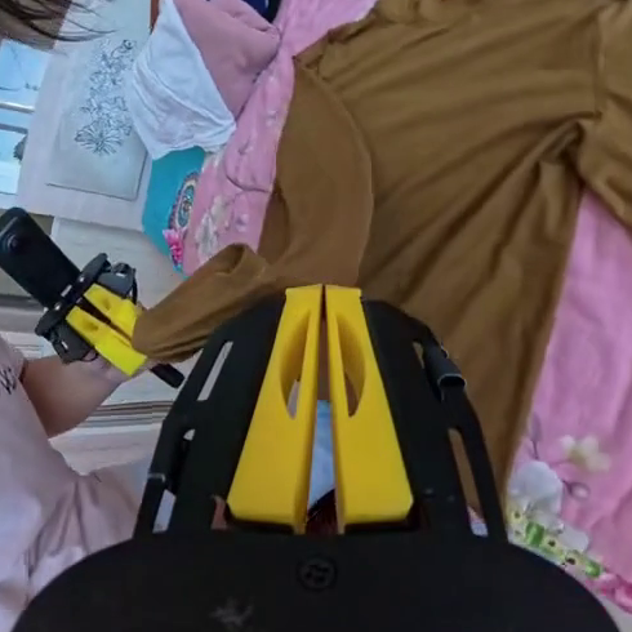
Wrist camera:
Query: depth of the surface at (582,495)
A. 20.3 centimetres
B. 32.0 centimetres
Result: A.
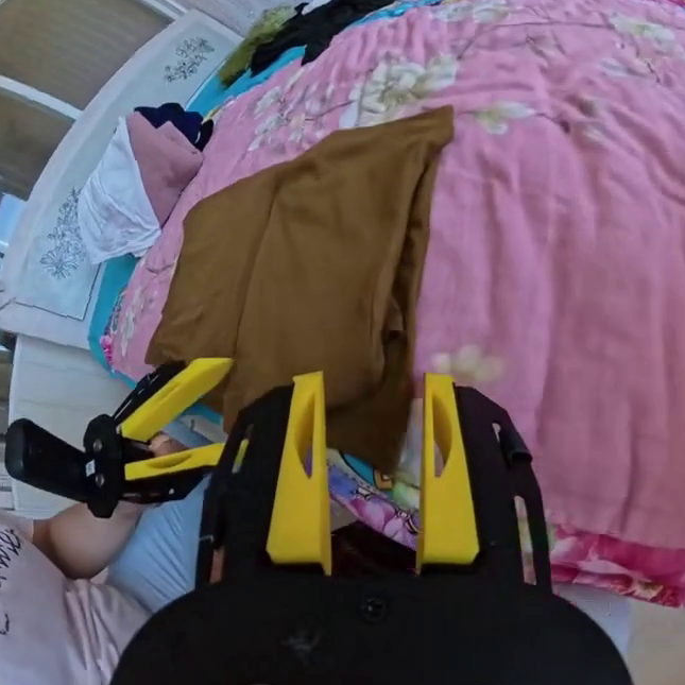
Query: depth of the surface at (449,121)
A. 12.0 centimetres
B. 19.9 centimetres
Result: B.
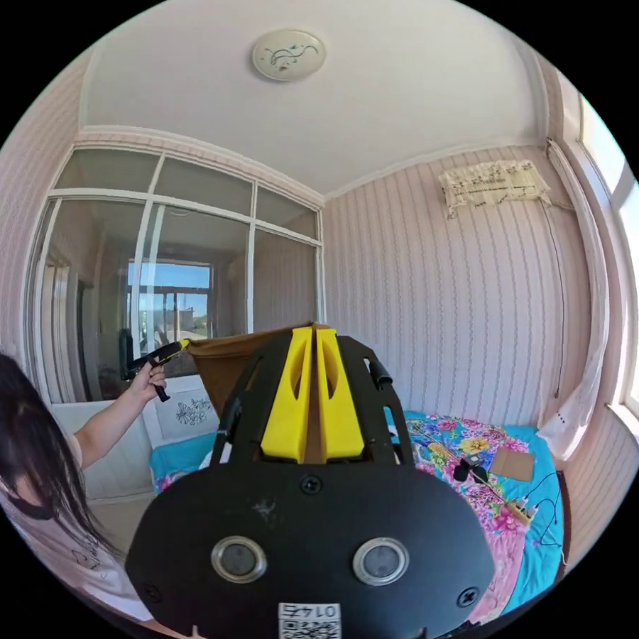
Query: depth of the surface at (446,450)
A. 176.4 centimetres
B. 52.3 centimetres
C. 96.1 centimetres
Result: C.
